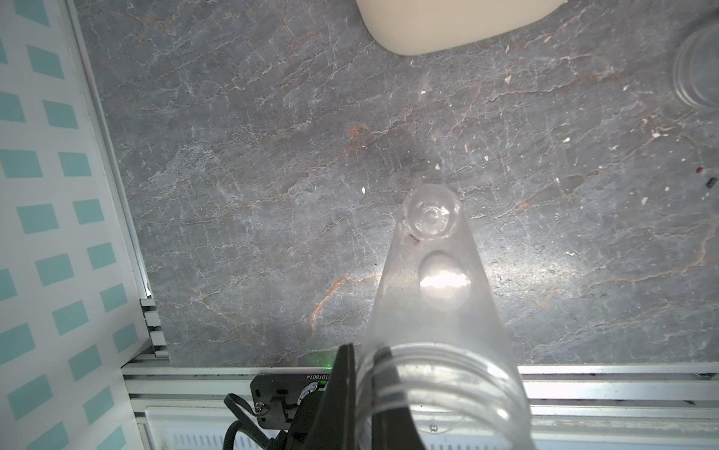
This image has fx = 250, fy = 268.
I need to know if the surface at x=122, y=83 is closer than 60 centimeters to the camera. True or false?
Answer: True.
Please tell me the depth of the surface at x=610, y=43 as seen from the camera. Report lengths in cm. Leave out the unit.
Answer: 21.6
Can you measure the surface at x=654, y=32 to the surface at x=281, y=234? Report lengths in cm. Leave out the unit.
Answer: 38.6
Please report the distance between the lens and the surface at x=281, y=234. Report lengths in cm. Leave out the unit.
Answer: 29.1
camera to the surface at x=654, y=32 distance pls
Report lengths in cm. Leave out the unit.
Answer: 21.1
